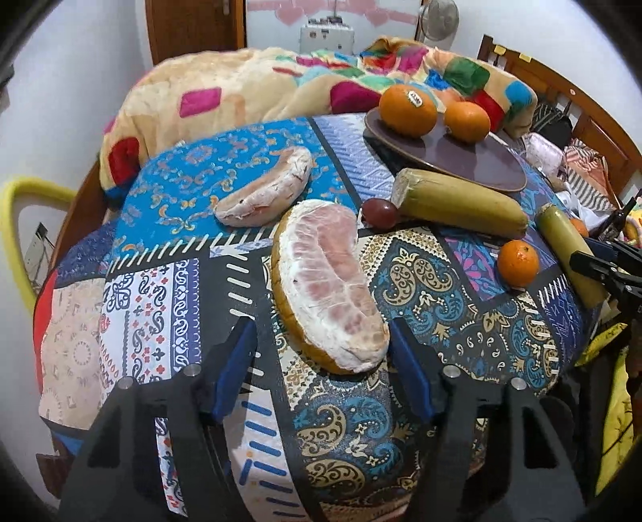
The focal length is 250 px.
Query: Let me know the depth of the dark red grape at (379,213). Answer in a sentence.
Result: The dark red grape at (379,213) sits about 6.2in away.
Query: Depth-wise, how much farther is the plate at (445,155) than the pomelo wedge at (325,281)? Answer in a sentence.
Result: Depth difference is 4.4in.
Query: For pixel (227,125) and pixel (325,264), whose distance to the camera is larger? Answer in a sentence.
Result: Pixel (227,125), it's more distant.
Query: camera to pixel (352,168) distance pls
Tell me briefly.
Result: Around 8.2in.
